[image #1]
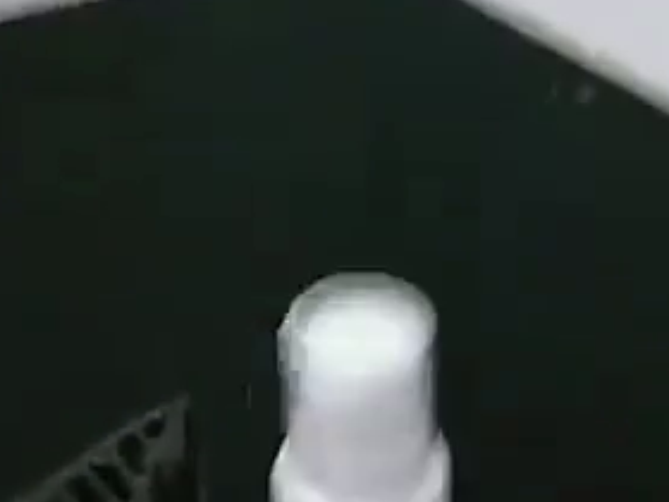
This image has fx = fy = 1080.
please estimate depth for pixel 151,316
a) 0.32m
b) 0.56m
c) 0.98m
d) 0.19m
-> a
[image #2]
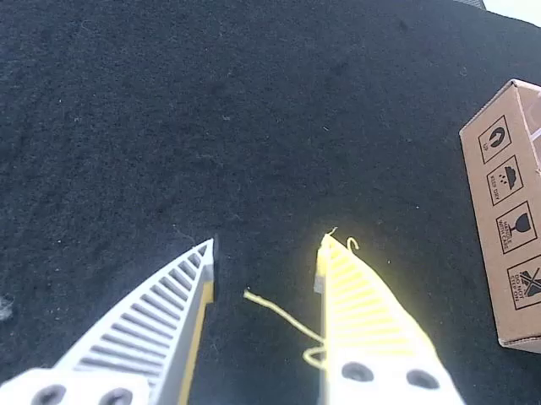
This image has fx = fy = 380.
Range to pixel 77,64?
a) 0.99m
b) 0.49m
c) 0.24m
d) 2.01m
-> c
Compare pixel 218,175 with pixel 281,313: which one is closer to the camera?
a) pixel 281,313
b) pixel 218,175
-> a
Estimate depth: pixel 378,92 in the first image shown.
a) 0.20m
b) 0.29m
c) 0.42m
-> c
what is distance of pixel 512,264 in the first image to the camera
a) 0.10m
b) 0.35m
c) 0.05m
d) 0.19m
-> b
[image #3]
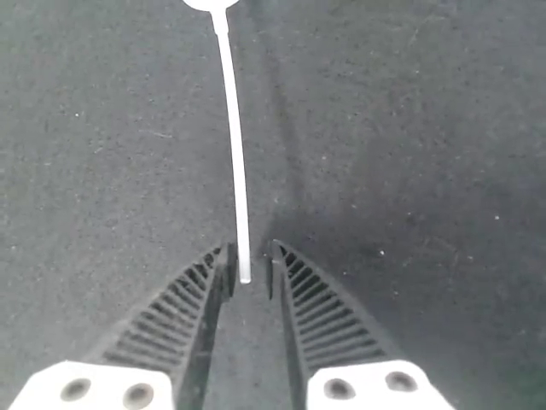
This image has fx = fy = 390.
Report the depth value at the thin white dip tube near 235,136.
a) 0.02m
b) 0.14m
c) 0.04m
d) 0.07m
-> b
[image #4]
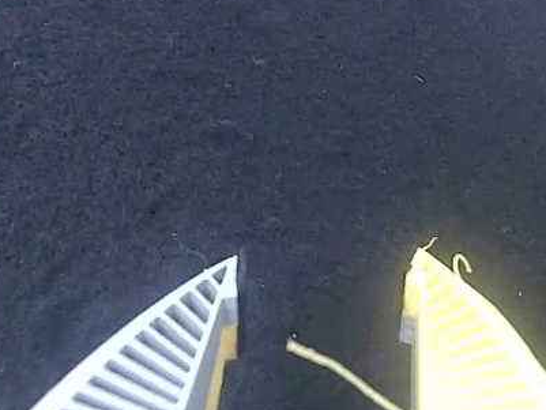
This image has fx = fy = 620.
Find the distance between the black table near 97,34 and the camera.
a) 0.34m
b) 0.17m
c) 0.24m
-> c
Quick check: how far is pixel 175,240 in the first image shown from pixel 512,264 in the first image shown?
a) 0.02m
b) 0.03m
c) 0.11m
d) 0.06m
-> c
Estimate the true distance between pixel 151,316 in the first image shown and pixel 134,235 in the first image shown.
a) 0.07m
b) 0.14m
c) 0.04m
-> c
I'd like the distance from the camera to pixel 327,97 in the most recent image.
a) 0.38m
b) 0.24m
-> b
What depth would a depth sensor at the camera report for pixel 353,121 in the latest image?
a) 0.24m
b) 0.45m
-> a
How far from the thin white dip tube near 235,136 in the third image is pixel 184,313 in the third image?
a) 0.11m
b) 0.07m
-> b
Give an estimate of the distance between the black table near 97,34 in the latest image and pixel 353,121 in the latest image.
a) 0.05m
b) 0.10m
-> b
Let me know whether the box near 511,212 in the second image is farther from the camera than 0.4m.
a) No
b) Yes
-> a
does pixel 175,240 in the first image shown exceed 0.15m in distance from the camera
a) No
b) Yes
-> b
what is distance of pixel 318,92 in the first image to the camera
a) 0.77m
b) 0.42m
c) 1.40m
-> b
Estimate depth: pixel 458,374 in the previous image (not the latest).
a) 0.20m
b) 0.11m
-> b
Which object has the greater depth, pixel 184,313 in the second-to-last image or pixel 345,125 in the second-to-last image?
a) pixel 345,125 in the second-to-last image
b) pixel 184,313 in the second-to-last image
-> a
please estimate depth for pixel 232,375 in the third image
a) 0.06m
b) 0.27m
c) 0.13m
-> c
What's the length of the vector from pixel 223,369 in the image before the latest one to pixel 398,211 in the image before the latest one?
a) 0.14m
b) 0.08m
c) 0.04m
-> b
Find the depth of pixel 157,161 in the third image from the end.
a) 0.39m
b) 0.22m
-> b
